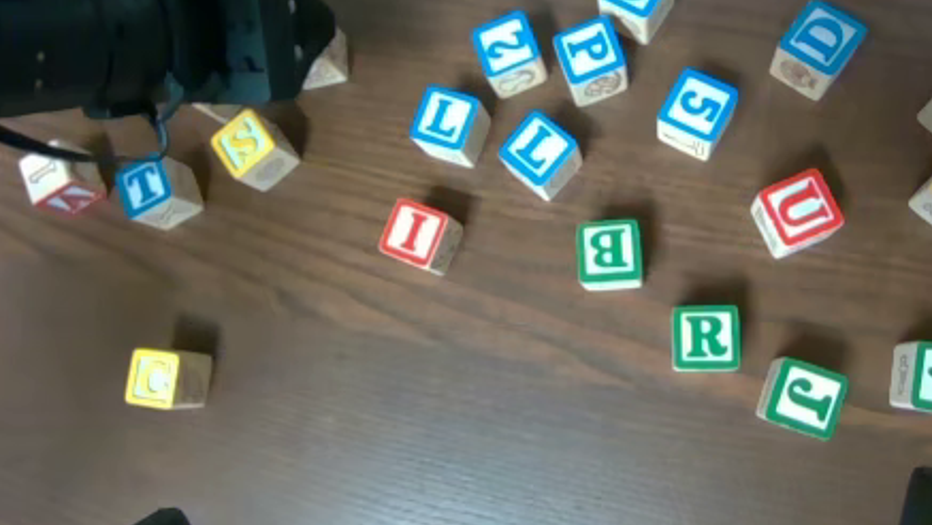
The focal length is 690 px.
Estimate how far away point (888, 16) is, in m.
0.35
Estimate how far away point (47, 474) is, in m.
0.41
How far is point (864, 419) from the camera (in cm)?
33.4
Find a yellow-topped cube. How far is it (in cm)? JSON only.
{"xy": [256, 154], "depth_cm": 37.9}
